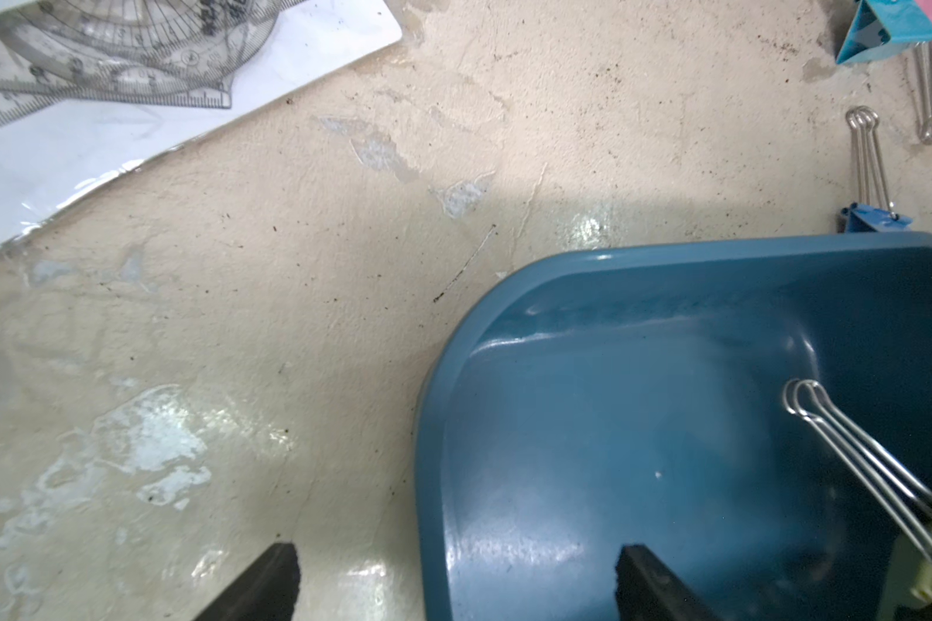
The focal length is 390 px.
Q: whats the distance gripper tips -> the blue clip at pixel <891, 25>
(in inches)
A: 13.5 in
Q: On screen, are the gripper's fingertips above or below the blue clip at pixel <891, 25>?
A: below
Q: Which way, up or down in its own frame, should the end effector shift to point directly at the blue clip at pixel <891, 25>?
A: up
